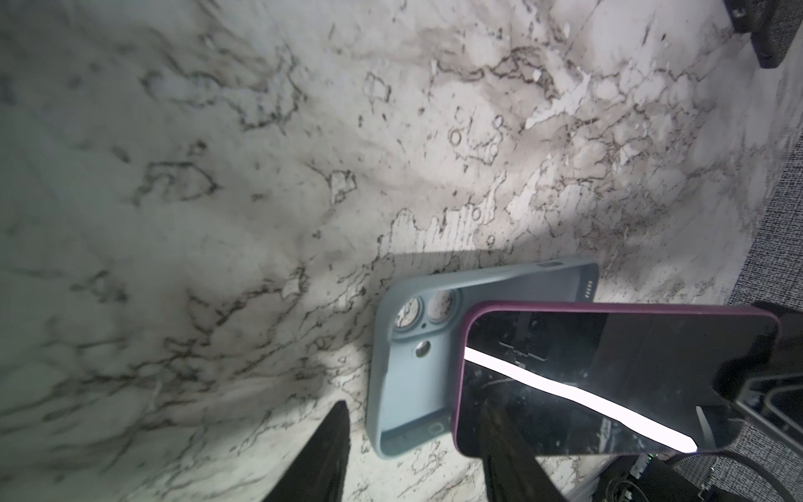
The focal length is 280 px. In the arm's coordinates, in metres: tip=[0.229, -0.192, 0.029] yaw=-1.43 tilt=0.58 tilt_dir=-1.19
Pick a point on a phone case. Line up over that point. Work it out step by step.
Phone case: at (411, 385)
Going straight down, the gripper lands at: (385, 384)
Offset right in the image: about 0.014 m
Offset up in the image: about -0.009 m
Image right, in the arm's axes = (cos(yaw), sin(yaw)) = (cos(-1.43), sin(-1.43)) = (0.140, -0.990)
Image up, in the arm's axes = (-sin(yaw), cos(yaw)) = (0.990, 0.140)
Move = offset right * image right + offset up * image up = 0.014 * (0.140, -0.990) + (-0.009) * (0.990, 0.140) = (-0.007, -0.015) m
New position = tip + move = (0.229, -0.192) + (-0.007, -0.015) = (0.222, -0.207) m
Length of the move = sqrt((-0.007)^2 + (-0.015)^2) = 0.017 m
Lined up already (within 0.02 m)? 0.017 < 0.02, so yes
